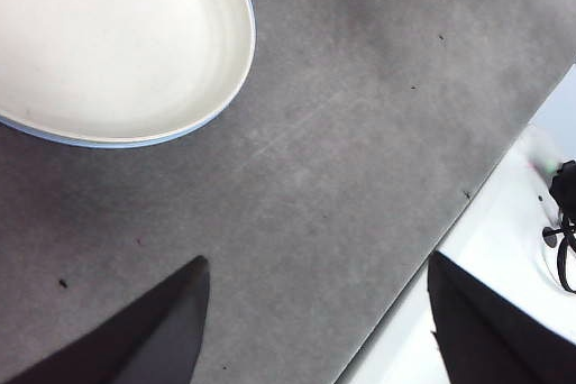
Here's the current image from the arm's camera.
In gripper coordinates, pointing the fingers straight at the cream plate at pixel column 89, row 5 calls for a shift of 0.141 m to the left and 0.043 m up.
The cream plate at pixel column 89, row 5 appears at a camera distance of 0.310 m.
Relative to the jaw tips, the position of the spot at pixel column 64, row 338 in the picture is lower.
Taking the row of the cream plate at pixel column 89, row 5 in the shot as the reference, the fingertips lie below it.
